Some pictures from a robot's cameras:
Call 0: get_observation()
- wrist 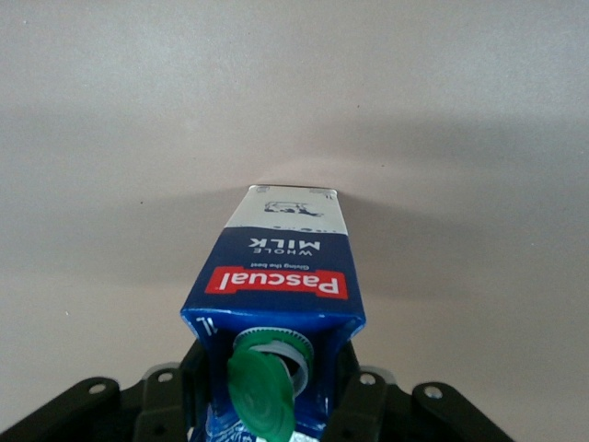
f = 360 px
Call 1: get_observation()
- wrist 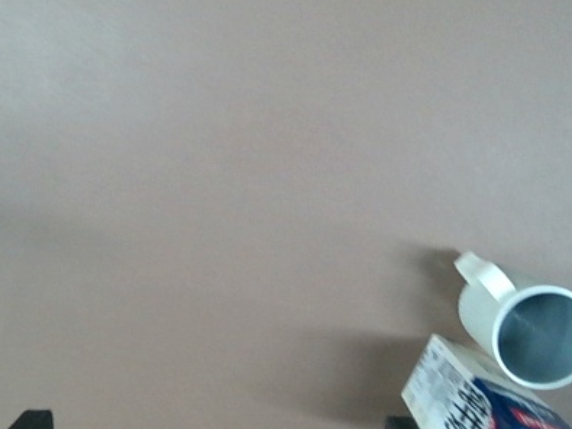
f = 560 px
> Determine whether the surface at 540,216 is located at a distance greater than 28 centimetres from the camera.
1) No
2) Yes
2)
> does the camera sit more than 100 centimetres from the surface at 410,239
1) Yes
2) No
2)
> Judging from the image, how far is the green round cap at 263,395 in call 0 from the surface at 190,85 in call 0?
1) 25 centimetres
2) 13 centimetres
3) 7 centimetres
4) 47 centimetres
1)
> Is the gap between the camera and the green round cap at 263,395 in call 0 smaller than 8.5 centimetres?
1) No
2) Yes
1)
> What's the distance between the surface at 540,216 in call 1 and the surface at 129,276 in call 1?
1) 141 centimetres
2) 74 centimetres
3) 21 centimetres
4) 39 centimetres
4)
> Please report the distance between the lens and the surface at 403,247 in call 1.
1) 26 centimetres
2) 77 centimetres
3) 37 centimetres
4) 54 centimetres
4)
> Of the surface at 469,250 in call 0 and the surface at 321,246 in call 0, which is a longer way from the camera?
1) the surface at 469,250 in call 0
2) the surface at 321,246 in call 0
1)
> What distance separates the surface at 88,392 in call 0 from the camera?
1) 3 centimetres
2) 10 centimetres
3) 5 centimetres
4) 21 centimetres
2)
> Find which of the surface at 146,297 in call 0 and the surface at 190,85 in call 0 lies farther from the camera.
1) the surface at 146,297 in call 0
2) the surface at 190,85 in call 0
1)
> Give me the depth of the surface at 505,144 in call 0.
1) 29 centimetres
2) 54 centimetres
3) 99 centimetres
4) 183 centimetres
1)
